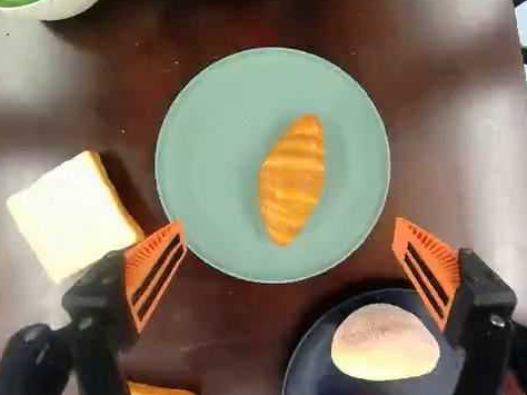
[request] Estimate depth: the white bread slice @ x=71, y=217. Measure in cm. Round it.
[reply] 29 cm
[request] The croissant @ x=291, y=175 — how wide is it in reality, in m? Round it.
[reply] 0.07 m
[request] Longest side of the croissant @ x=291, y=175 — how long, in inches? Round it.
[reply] 5 in
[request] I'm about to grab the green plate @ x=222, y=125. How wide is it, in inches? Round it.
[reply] 10 in
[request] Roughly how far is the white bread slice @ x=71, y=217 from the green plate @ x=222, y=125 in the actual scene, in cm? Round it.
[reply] 19 cm
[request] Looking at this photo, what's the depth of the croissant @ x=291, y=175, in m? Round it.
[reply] 0.26 m
